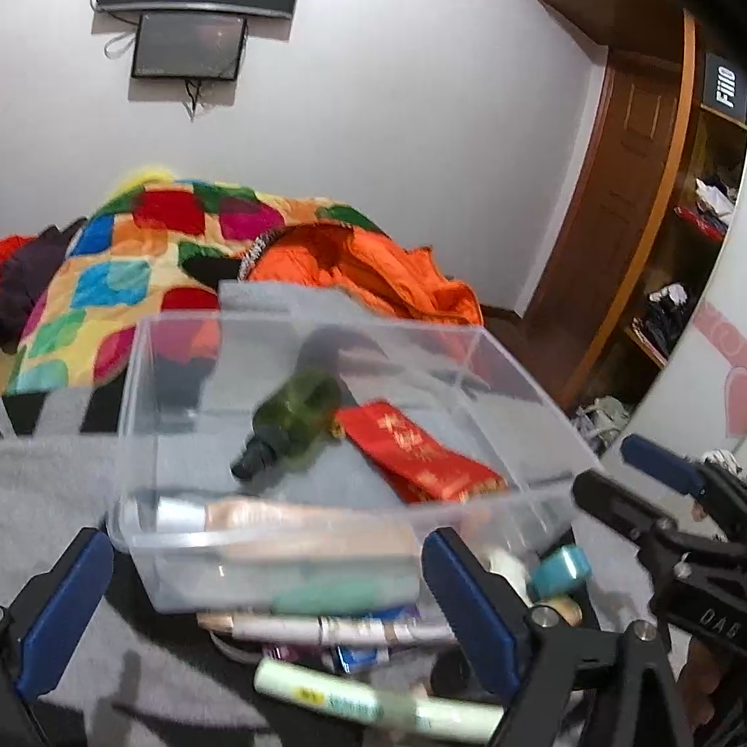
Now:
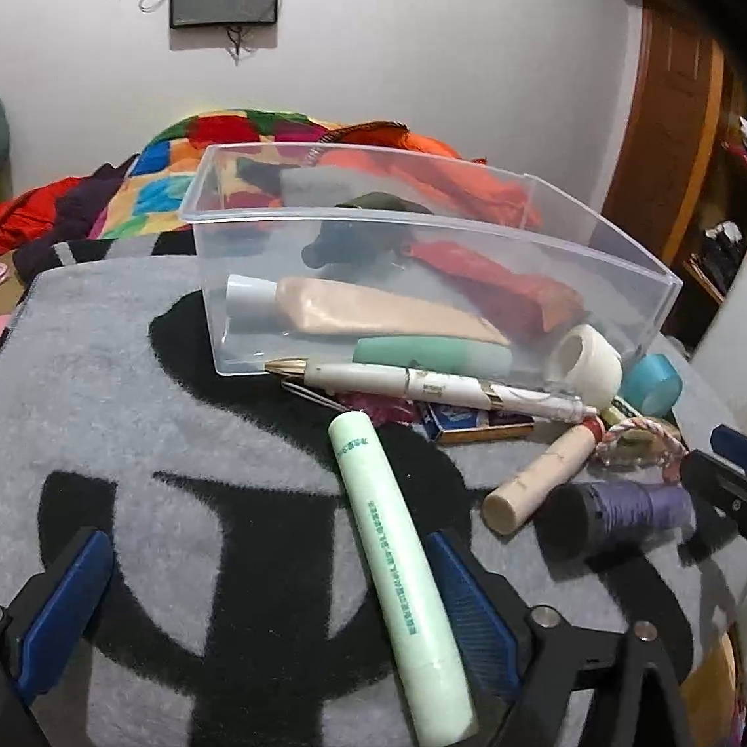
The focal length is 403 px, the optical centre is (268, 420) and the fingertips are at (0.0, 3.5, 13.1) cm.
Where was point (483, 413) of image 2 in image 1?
[383, 649]
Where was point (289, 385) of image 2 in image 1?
[220, 643]
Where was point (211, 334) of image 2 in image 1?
[145, 584]
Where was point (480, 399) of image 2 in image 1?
[382, 643]
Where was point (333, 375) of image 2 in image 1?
[256, 634]
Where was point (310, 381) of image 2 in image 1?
[237, 637]
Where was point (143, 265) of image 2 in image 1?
[76, 452]
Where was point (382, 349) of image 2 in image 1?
[299, 602]
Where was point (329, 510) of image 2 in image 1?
[251, 740]
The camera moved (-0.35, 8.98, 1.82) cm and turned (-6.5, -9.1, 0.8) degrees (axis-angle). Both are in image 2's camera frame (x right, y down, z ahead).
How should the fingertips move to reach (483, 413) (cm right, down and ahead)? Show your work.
Same point in image 1: (383, 649)
Lens distortion: too large to triangulate
Depth ≈ 14.4 cm
Right of the camera ≈ 8.5 cm
Down from the camera ≈ -0.2 cm
From the fingertips = (right, down, depth) − fingertips = (8.5, -0.2, 14.4) − (0.0, 3.5, 13.1) = (8.5, -3.7, 1.3) cm
Between the fingers? no
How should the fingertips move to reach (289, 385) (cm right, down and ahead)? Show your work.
Same point in image 1: (220, 643)
Lens distortion: too large to triangulate
Depth ≈ 15.1 cm
Right of the camera = (x − centre x) × depth ÷ focal length = (289 − 268) × 15.1 ÷ 403 = 0.8 cm
Down from the camera = (y − centre y) × depth ÷ focal length = (385 − 420) × 15.1 ÷ 403 = -1.3 cm
From the fingertips = (right, down, depth) − fingertips = (0.8, -1.3, 15.1) − (0.0, 3.5, 13.1) = (0.8, -4.8, 2.0) cm
Between the fingers? no
